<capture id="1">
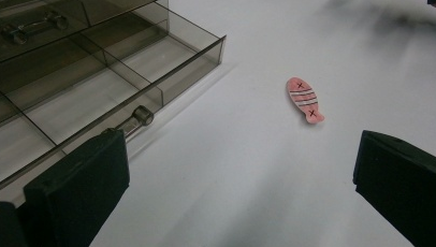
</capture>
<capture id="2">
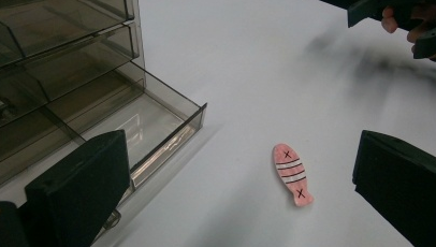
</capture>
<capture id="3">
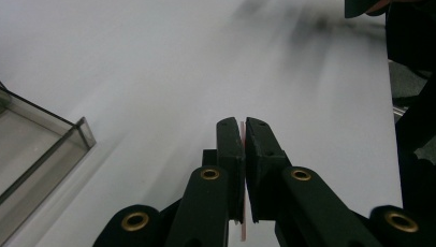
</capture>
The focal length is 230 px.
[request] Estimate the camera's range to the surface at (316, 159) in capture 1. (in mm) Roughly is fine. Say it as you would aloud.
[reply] One hundred seventy-one millimetres.
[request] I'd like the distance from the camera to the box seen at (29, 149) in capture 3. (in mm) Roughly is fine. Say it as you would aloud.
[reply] One hundred fifty millimetres.
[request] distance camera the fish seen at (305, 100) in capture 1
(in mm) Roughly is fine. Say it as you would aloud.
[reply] One hundred ninety-nine millimetres.
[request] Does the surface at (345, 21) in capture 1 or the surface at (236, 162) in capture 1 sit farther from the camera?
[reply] The surface at (345, 21) in capture 1.
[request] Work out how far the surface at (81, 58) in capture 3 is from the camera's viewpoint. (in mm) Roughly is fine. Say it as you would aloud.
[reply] Two hundred six millimetres.
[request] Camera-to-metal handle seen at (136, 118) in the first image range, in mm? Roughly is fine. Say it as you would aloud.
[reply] One hundred fifty-six millimetres.
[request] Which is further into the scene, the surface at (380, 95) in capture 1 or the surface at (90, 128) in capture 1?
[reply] The surface at (380, 95) in capture 1.
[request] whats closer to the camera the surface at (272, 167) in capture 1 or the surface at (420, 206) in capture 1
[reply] The surface at (420, 206) in capture 1.
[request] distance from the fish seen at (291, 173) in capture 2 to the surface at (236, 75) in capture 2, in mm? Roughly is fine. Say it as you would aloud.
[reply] One hundred thirty-three millimetres.
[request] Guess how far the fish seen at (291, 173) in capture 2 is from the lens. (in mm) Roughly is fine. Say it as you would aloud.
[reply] One hundred eighty-four millimetres.
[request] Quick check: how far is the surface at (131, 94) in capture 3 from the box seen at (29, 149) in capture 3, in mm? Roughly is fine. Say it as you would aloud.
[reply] Seventy-seven millimetres.
